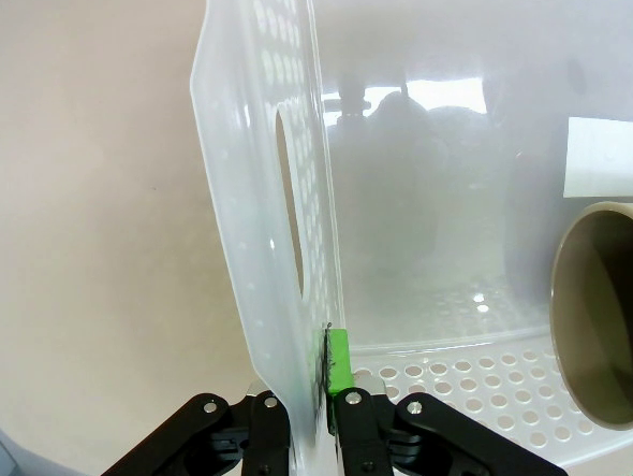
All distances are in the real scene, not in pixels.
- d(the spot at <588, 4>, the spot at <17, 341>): 43.2 cm
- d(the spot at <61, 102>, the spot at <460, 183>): 20.1 cm
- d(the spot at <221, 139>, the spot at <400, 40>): 9.9 cm
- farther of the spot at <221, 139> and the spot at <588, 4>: The spot at <588, 4>
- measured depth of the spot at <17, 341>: 24.7 cm
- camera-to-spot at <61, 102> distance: 16.4 cm
